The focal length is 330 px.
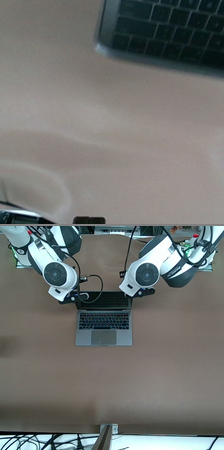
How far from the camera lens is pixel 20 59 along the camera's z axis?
1.268 ft

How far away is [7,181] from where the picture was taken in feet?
1.831

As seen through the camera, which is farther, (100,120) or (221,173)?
(221,173)

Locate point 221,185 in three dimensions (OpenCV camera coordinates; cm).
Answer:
(17.5, 11.7, 53.1)

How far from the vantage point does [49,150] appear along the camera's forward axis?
1.630ft

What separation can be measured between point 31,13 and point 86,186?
0.312 metres

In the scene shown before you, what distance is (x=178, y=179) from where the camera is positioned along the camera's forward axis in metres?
0.527

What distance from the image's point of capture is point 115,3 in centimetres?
32.9

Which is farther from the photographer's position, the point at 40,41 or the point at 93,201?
the point at 93,201

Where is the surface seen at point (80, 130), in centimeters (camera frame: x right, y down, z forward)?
(-4.3, 2.6, 46.2)

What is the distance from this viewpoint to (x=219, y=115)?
1.409 feet

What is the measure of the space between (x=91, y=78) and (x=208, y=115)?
0.521 feet

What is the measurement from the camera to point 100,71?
392 mm

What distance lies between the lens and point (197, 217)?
60.2 centimetres

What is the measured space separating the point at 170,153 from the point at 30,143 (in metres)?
0.206

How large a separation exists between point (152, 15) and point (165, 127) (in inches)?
6.62

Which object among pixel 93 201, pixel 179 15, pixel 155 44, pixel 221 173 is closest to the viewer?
pixel 179 15

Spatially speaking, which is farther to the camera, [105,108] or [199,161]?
[199,161]

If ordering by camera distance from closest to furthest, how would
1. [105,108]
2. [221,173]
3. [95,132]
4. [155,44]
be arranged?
1. [155,44]
2. [105,108]
3. [95,132]
4. [221,173]

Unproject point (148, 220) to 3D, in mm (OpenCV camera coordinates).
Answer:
(67, 201, 614)

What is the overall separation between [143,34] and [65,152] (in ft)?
0.756

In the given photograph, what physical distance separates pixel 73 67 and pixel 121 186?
24.5 centimetres

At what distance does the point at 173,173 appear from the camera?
51.7 centimetres
